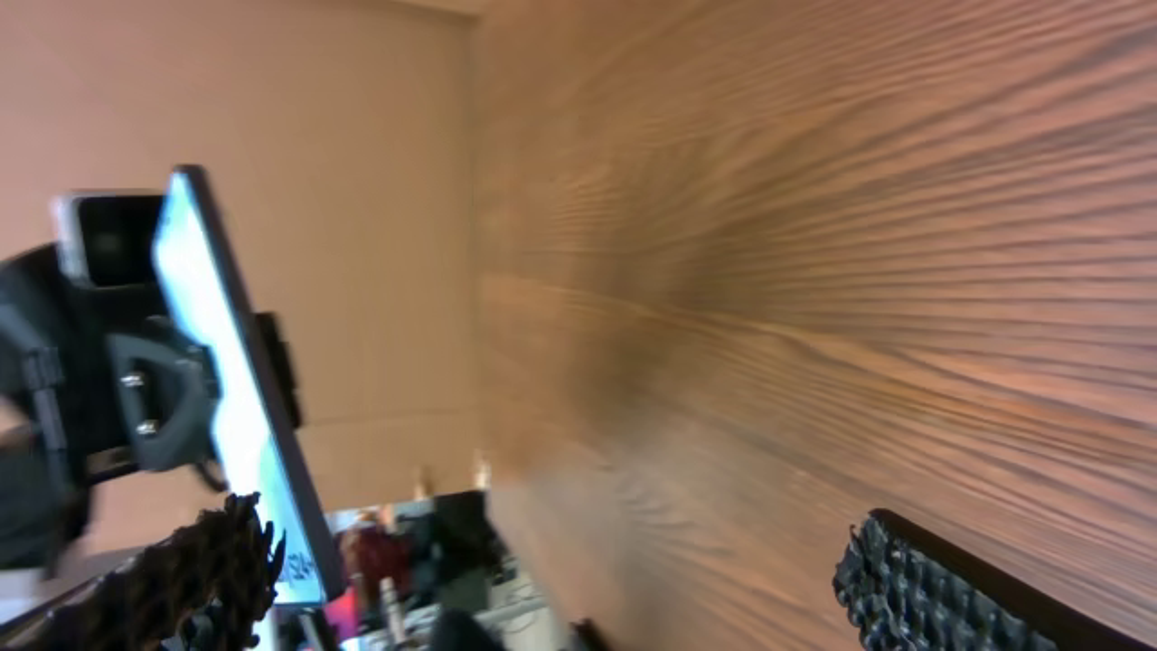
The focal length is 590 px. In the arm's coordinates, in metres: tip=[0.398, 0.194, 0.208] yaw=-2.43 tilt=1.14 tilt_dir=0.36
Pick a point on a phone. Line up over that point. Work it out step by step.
Phone: at (194, 263)
Spot straight below the gripper: right of the picture
Error right in the picture ≈ -0.161 m
Error up in the picture ≈ 0.043 m
Picture right, in the arm's axes = (cos(yaw), sin(yaw)) = (cos(-2.43), sin(-2.43)) = (-0.757, -0.653)
Picture up, in the arm's axes = (-sin(yaw), cos(yaw)) = (0.653, -0.757)
Move = error right · picture right + error up · picture up = -0.161 · (-0.757, -0.653) + 0.043 · (0.653, -0.757) = (0.150, 0.073) m
Target = tip + move = (0.398, 0.194) + (0.150, 0.073) = (0.548, 0.267) m
Distance to move = √(0.150² + 0.073²) = 0.167 m
Lined up before the move (within 0.02 m)? 0.167 ≥ 0.02, so no
